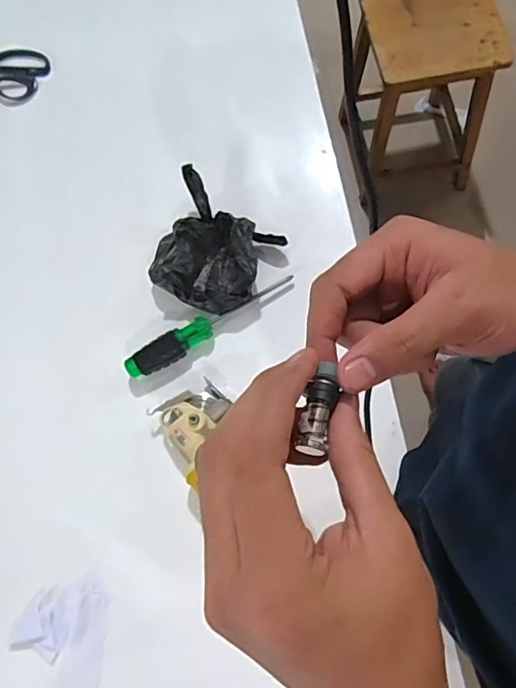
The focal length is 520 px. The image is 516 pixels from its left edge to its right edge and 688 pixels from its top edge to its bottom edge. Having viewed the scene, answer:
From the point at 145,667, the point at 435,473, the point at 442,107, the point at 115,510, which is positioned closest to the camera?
the point at 435,473

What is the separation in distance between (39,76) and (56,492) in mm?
569

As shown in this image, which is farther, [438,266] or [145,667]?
[145,667]

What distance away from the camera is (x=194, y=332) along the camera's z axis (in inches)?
24.72

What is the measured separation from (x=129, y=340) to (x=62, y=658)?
351mm

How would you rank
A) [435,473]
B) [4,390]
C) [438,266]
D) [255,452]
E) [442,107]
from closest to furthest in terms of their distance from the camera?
1. [255,452]
2. [438,266]
3. [435,473]
4. [4,390]
5. [442,107]

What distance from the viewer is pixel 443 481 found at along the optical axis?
1.411ft

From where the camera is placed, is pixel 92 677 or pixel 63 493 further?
pixel 63 493

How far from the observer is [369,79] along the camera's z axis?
1444 mm

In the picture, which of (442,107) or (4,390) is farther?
(442,107)

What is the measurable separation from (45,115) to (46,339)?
0.33m

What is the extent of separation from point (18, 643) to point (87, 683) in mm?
84

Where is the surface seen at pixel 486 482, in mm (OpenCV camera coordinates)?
(167, 101, 360)

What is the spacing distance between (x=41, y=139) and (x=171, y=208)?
230 mm

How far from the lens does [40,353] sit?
715 mm

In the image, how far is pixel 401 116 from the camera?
161.6 cm

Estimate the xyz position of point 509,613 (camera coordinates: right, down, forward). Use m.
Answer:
(0.143, 0.153, 0.279)

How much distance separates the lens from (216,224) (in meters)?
0.64

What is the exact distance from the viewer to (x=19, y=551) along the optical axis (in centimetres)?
63.0

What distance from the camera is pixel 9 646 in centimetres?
58.9

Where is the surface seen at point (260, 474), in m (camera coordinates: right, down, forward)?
(0.002, 0.044, 0.177)

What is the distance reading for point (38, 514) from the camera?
2.120ft

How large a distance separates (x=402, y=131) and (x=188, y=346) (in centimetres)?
129.8
